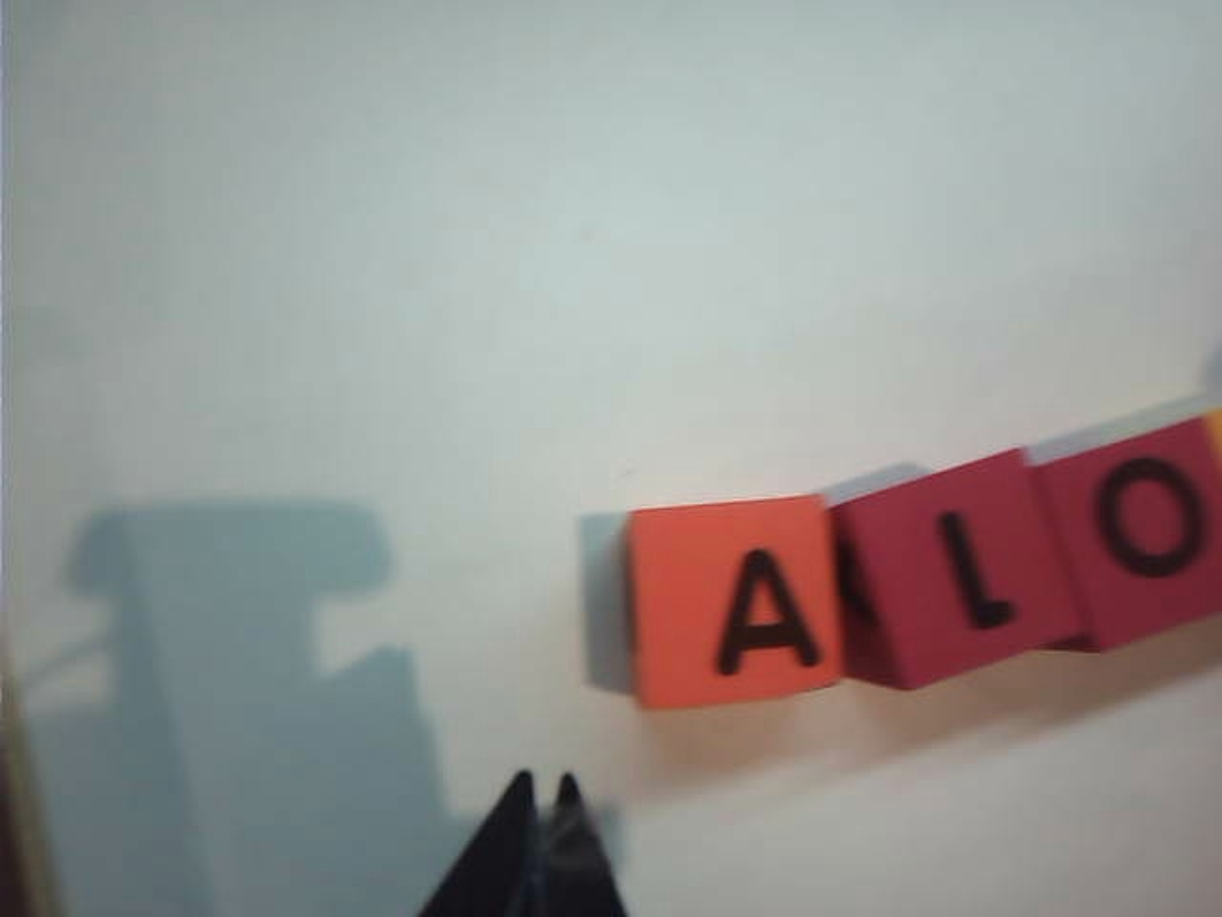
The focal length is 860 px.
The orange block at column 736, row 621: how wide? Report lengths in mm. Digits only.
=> 53
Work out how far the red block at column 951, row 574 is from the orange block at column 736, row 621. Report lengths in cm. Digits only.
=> 5.8
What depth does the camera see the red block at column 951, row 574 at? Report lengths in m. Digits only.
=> 0.228
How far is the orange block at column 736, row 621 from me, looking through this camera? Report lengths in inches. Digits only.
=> 8.8
